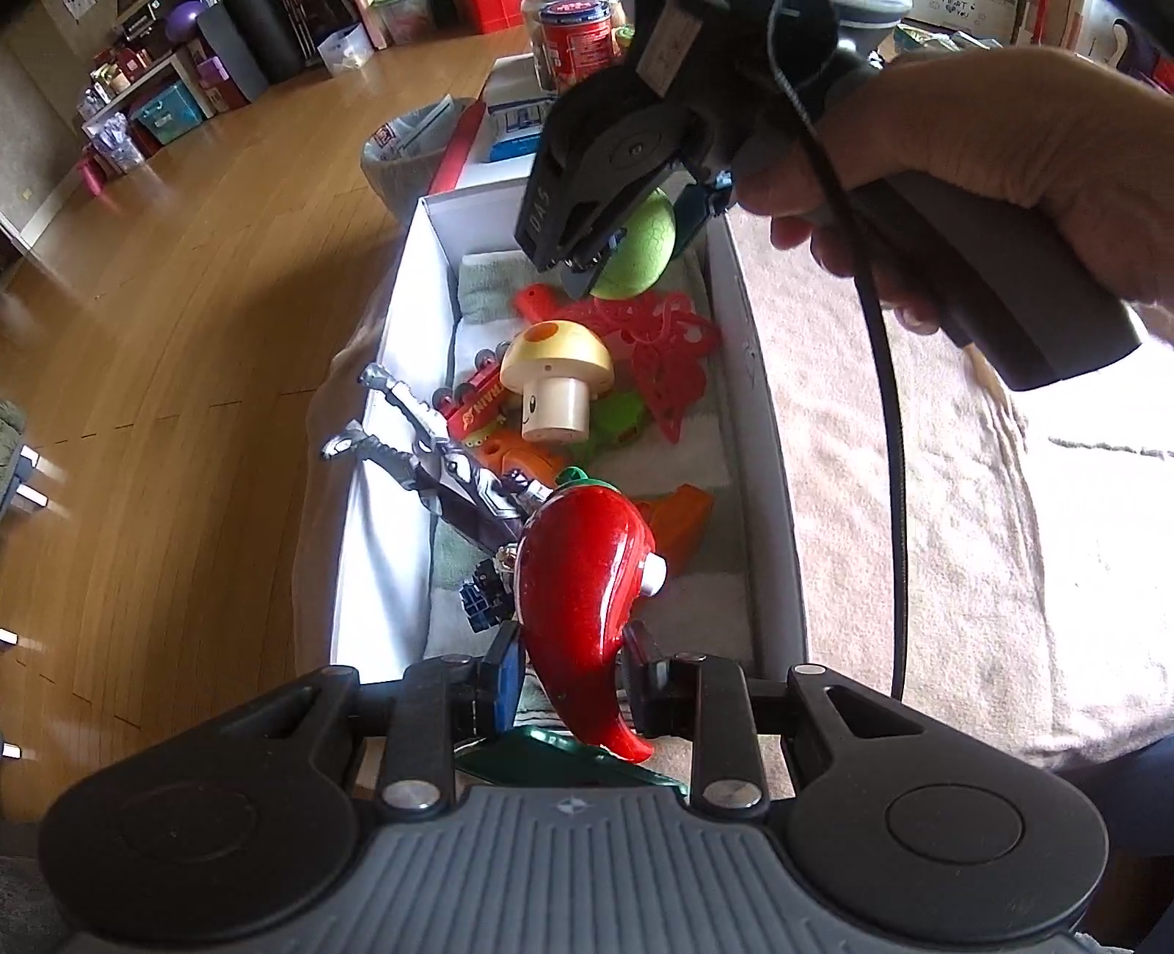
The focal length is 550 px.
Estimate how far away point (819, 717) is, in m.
0.07
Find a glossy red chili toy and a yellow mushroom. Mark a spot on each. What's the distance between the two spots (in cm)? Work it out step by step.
Glossy red chili toy: at (585, 551), depth ~ 13.2 cm
Yellow mushroom: at (556, 362), depth ~ 28.9 cm
Offset across the image ~ 9.0 cm
Depth offset = 28.9 - 13.2 = 15.7 cm
Total distance = sqrt(offset across the image**2 + depth offset**2) = sqrt(9.0**2 + 15.7**2) = 18.1 cm
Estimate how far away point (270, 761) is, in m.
0.06
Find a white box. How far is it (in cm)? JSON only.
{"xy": [385, 561], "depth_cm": 27.5}
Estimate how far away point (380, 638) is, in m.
0.26
